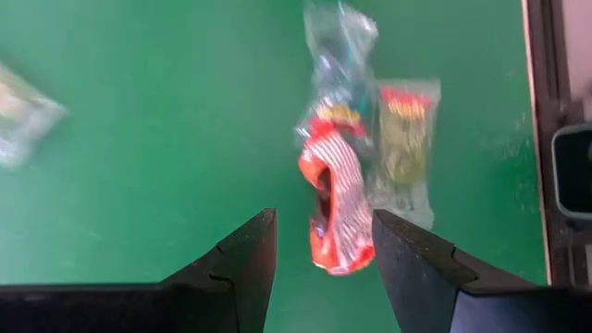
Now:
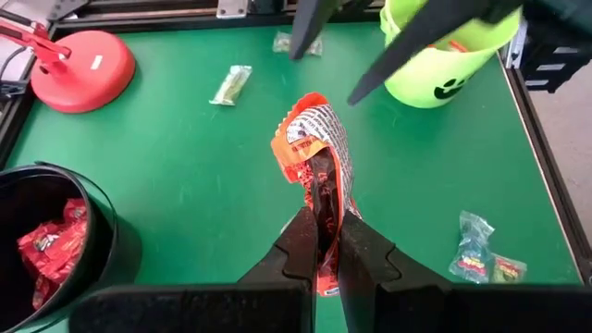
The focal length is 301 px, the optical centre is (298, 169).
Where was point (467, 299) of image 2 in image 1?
on the gripper
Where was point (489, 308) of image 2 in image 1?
on the gripper
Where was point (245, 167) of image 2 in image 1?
out of view
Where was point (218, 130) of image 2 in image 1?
out of view
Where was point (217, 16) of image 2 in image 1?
out of view
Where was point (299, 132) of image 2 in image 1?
moved
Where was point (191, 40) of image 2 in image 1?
out of view
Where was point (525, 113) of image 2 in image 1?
out of view
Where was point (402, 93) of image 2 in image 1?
out of view
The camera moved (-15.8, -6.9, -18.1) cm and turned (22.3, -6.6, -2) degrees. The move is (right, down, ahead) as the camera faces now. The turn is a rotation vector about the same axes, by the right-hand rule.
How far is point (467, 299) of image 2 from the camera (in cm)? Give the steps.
Same point in image 1: it moves with the camera, so can't triangulate
Estimated depth: about 3.5 cm
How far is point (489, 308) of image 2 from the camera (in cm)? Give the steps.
Same point in image 1: it moves with the camera, so can't triangulate
Estimated depth: about 3.5 cm
